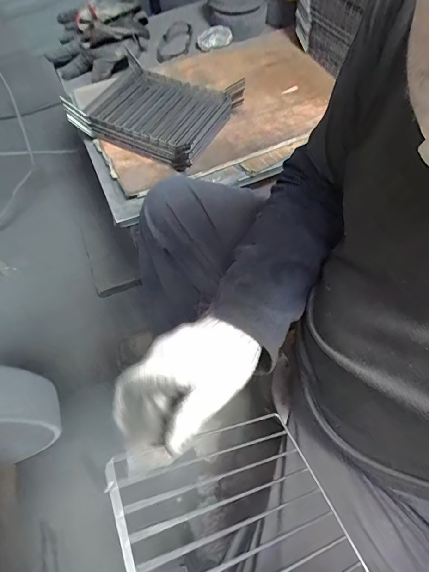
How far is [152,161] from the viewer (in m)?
0.71

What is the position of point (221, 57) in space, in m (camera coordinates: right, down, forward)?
(0.018, -0.588, 0.930)

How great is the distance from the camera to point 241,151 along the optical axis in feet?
2.43

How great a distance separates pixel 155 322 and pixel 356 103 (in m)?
0.57

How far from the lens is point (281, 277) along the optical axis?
38.4cm

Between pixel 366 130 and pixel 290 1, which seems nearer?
pixel 366 130

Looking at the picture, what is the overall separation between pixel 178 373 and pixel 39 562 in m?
0.72

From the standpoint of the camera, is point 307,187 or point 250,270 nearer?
point 250,270

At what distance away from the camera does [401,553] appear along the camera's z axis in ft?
1.38

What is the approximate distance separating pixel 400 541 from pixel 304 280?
0.33 m

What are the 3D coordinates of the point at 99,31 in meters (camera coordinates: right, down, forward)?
(-0.268, -0.593, 0.840)

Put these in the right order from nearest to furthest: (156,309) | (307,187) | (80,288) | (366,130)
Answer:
(366,130) < (307,187) < (156,309) < (80,288)

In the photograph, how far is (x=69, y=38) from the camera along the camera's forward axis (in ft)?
2.88

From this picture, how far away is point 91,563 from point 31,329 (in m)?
0.81

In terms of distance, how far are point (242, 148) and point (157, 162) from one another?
0.583 ft

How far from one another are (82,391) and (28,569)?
362 millimetres

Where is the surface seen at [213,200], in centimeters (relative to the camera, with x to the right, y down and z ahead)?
(-0.2, -15.2, 64.3)

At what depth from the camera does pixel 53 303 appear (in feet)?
4.49

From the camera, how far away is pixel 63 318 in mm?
1403

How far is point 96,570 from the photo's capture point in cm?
77.3

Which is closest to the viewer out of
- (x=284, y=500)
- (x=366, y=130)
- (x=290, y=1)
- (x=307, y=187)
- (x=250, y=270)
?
(x=366, y=130)

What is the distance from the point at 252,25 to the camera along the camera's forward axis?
0.96 m

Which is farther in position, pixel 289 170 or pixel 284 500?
pixel 284 500
